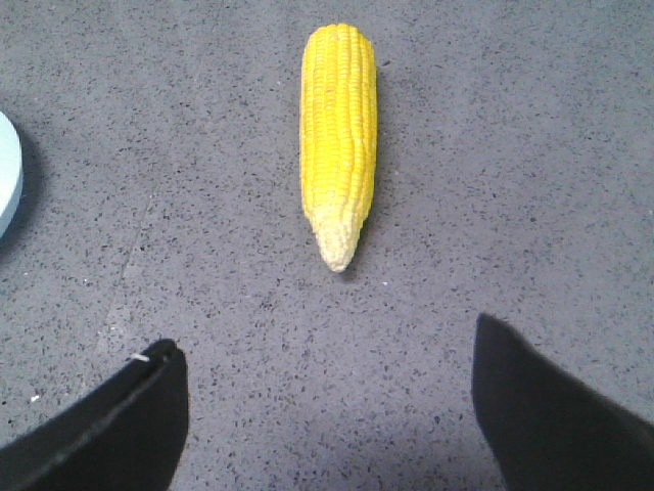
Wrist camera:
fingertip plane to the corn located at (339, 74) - 0.23 metres
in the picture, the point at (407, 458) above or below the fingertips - Below
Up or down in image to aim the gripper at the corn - Up
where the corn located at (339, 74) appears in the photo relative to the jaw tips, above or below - Above
